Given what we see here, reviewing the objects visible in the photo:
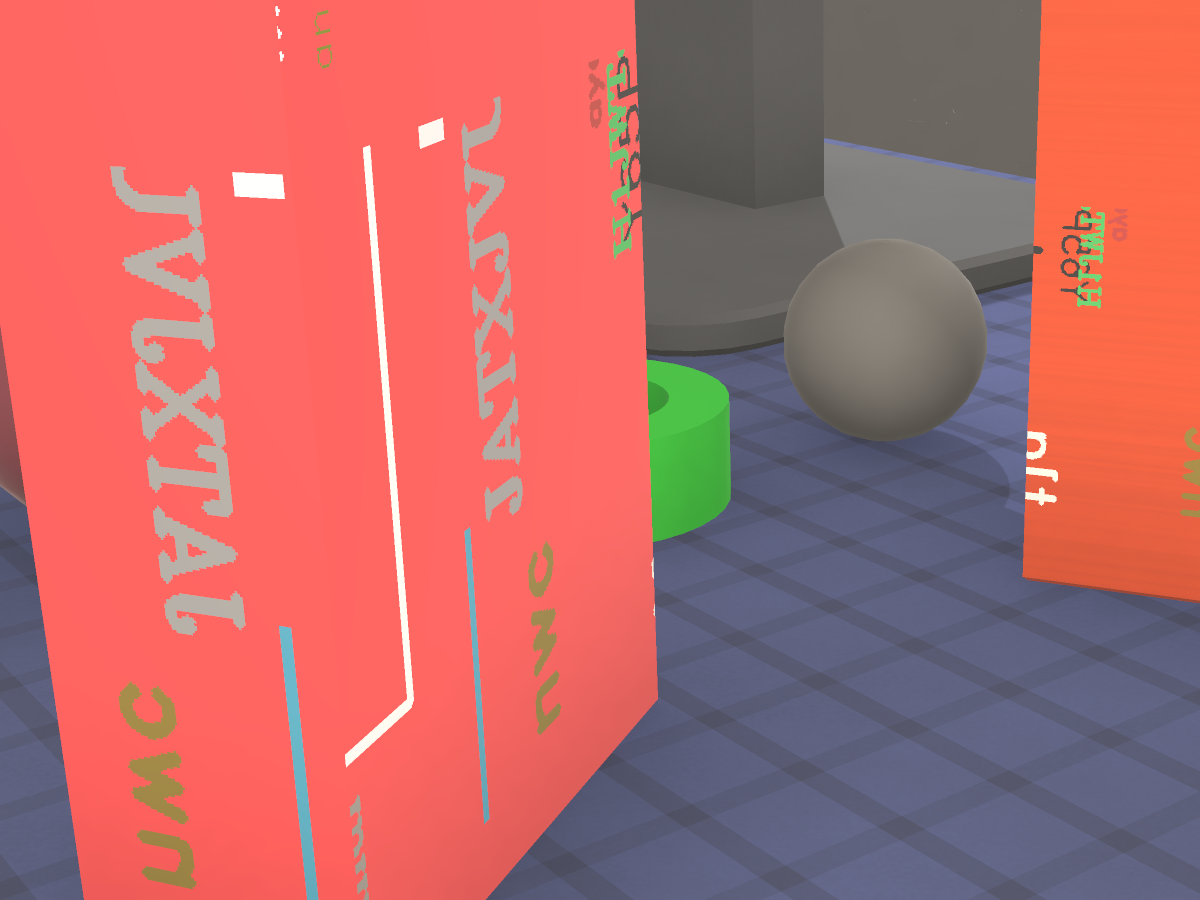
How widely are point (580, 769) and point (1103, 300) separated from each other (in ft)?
0.366

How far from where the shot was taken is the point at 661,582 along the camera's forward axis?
1.086ft

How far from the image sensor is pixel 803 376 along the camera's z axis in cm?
38.2

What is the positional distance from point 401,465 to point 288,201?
0.036 m

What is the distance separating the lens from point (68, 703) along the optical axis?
21.7 cm

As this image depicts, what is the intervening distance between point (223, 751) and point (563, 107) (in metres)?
0.086

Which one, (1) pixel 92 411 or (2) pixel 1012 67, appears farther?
(2) pixel 1012 67

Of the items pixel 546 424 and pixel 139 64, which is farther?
pixel 546 424

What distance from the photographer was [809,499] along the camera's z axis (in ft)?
1.197

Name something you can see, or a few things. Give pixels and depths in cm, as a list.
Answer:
- ball (885,339): 37.0 cm

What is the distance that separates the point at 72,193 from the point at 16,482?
0.156 meters

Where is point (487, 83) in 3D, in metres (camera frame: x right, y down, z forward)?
(-0.012, -0.041, 0.219)

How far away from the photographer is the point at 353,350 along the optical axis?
0.648 feet

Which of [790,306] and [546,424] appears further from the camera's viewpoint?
[790,306]

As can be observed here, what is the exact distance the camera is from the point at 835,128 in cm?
322.9

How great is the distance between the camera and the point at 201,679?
20.8 cm

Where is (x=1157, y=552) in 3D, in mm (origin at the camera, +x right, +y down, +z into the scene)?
(89, 16, 314)

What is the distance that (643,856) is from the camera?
0.249 metres
